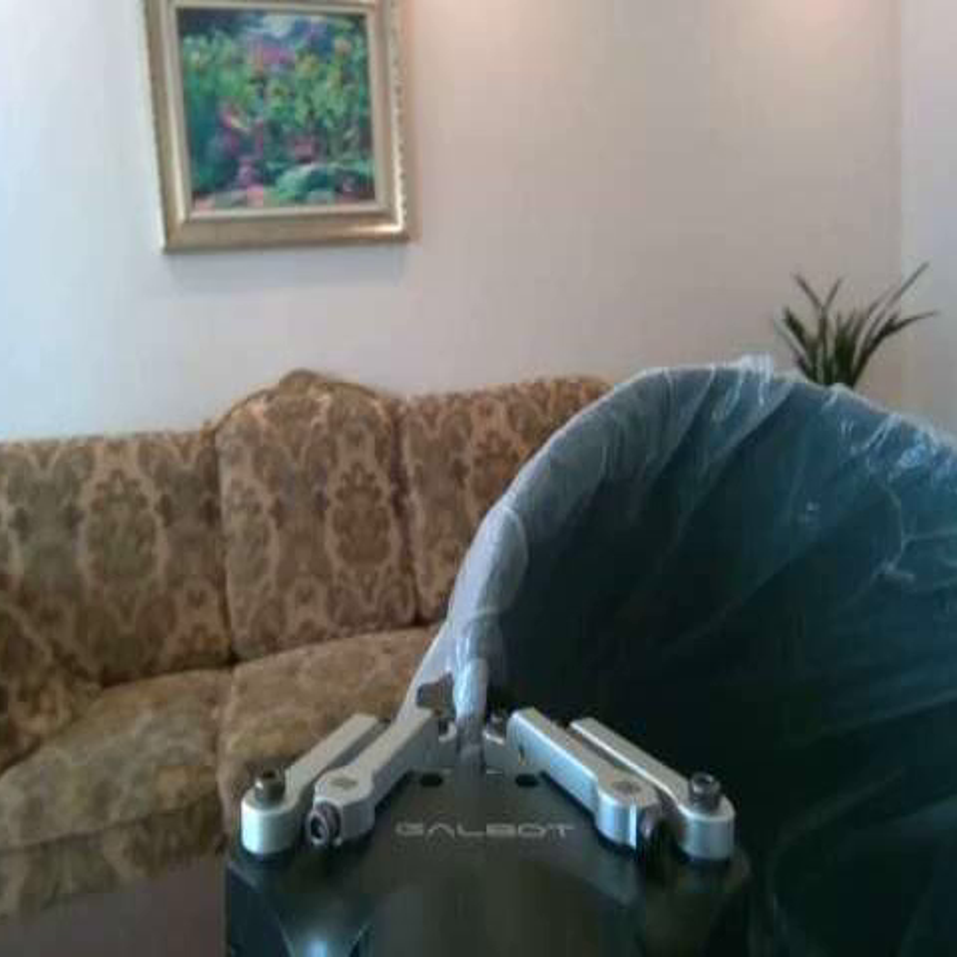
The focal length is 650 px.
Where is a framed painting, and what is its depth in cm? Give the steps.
Position in the image: (278, 120)
Edge pixels: (156, 126), (403, 113)
Size in the image = √((403 - 156)² + (126 - 113)²) = 247 px
Real size ≈ 79.2 cm
Depth = focal length × real size / size in the image = 650 × 79.2 / 247 = 208.4 cm
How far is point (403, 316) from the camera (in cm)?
228.4
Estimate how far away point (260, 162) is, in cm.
212.1
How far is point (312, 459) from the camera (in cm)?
192.8
